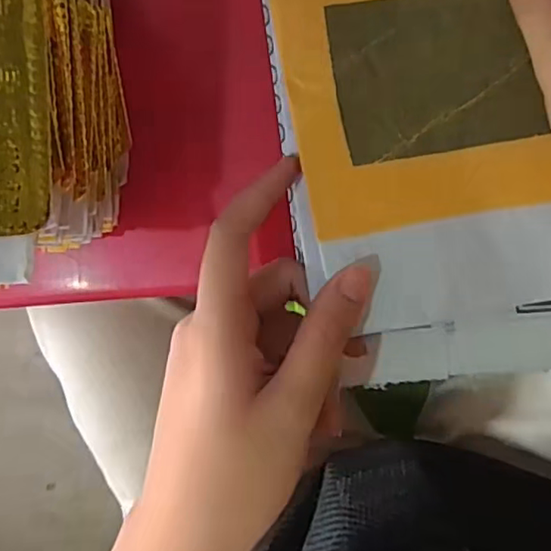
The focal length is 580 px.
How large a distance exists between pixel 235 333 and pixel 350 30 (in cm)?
13.7

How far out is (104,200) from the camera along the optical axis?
0.837 ft

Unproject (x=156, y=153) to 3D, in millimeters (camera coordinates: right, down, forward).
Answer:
(-57, -61, 271)

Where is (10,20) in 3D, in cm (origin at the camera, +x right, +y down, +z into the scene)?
(-8.5, -8.3, 17.2)

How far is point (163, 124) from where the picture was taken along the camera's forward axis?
10.62 inches

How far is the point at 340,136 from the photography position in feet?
0.803

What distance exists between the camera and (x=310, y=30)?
0.239 meters

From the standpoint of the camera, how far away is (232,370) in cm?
21.9

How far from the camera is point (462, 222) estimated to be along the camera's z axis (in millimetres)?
254

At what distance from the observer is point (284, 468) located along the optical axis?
224 millimetres

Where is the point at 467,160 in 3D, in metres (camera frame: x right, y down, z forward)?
(0.083, -0.052, 0.247)

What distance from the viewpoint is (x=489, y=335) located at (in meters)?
0.270

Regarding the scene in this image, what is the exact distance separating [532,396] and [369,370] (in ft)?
0.545

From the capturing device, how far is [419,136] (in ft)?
0.810

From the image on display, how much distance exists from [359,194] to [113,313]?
16.9 centimetres
